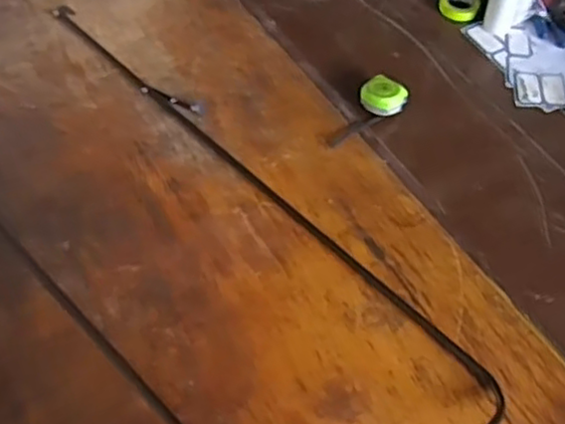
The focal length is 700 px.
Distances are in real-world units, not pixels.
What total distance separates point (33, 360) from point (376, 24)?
699 millimetres

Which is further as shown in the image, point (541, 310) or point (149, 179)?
point (149, 179)

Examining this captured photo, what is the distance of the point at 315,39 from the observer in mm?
1107

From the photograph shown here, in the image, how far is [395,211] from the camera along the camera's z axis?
3.002ft

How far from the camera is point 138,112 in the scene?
102.8 cm

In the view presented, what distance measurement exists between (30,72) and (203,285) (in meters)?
0.473

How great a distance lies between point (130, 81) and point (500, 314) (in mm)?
627

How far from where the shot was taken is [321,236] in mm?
899

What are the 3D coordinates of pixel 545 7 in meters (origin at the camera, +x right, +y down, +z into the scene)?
(0.416, -0.324, 1.093)

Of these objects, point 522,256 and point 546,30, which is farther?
point 546,30

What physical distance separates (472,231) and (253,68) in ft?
1.368

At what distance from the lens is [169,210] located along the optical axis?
0.926 meters

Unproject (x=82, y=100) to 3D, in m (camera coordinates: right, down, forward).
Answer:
(-0.293, -0.164, 1.052)

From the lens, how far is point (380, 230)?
0.900 m

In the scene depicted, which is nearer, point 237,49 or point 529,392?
point 529,392

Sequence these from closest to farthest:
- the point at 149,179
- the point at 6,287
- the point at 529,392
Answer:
the point at 529,392
the point at 6,287
the point at 149,179

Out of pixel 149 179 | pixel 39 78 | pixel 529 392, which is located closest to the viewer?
pixel 529 392

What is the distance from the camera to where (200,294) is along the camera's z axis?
84.0 centimetres

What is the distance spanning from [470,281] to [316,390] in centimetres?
23.4

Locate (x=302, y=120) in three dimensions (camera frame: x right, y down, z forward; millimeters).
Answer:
(29, -130, 1008)

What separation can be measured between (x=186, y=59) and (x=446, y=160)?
0.423m

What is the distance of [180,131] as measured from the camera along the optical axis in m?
1.001

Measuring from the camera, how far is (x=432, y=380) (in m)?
0.783
